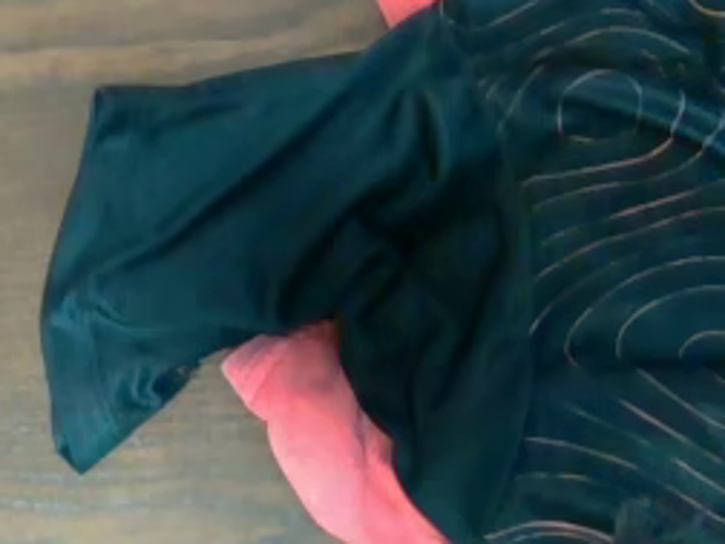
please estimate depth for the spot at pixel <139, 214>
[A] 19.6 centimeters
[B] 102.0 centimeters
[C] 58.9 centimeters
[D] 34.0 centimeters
D
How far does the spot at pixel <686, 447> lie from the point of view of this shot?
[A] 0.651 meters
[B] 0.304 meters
B
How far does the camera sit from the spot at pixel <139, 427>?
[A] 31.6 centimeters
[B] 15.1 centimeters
A
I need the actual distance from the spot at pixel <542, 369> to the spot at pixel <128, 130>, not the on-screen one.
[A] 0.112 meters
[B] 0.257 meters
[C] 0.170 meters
C
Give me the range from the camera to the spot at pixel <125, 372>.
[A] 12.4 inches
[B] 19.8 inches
A
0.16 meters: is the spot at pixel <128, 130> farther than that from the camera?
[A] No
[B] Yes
B
